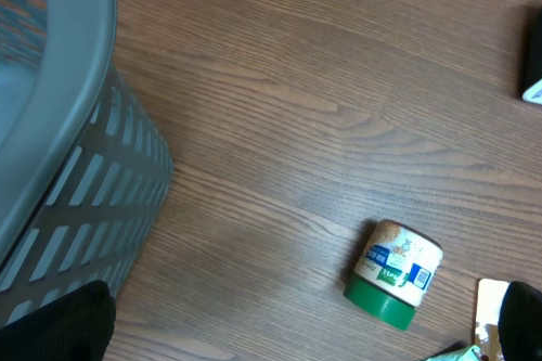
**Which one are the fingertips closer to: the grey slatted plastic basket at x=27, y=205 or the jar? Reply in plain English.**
If you compare the grey slatted plastic basket and the jar, the one nearest the gripper jaws is the grey slatted plastic basket.

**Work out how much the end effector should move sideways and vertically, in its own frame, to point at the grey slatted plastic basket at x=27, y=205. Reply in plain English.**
To center the grey slatted plastic basket at x=27, y=205 on the tool axis, the gripper moves 2.9 inches left and 0.9 inches up.

